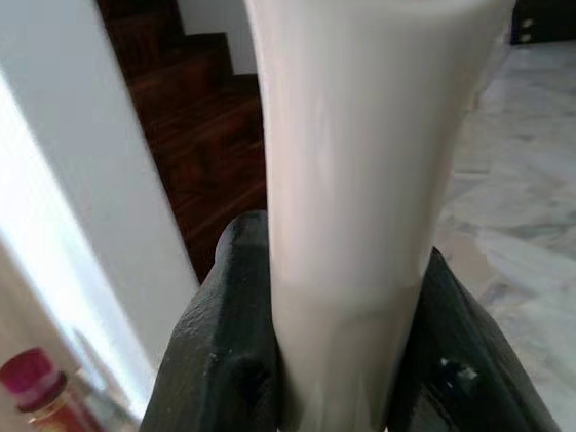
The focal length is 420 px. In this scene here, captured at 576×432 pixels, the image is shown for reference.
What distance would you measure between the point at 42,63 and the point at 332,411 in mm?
606

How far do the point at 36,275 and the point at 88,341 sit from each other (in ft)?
0.586

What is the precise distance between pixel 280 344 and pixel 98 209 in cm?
63.2

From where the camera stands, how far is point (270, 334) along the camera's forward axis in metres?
0.059

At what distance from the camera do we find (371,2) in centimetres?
5.3

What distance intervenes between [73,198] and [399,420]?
0.622 meters

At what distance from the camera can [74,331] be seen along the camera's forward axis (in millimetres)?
956

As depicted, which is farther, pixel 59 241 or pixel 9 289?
pixel 9 289

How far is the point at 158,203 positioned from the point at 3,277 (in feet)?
1.689

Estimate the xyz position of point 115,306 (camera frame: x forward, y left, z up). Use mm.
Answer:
(688, 280, -147)

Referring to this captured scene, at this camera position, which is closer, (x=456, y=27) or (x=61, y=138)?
(x=456, y=27)

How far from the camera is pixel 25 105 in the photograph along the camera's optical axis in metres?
0.523

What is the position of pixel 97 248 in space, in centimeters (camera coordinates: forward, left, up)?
(63.6, 28.8, -4.9)

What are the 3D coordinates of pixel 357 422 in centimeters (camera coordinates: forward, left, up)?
(6.6, -1.1, -3.2)

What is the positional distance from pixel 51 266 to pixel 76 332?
0.243 meters

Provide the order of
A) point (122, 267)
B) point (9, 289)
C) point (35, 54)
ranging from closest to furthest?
point (35, 54) < point (122, 267) < point (9, 289)

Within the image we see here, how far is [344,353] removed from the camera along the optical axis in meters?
0.058

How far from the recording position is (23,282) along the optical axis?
985mm

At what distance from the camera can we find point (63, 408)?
905mm

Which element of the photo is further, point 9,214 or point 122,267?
point 9,214

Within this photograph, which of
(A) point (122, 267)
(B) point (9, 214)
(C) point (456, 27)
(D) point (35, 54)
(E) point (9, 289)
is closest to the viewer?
(C) point (456, 27)

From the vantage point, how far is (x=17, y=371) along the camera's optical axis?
33.89 inches

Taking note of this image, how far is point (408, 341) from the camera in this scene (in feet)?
0.201
